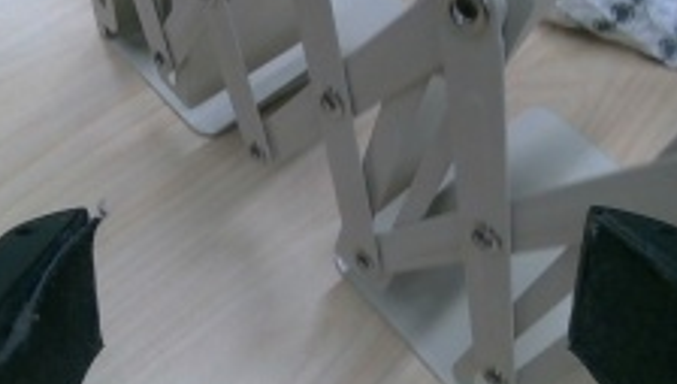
Prompt: How far does the camera sit from the point at (225, 34)?
Response: 8.2 inches.

Prompt: depth from camera for the point at (273, 334)
Response: 9.5 inches.

Prompt: Depth check: is the point at (146, 77) in front of the point at (225, 71) from the camera's point of view?
Response: No.

Prompt: How far does the camera sit from the point at (618, 125)?
Response: 12.9 inches.

Prompt: If you stretched a string from the point at (618, 125) straight to the point at (122, 74), how long would it be?
Response: 9.3 inches.

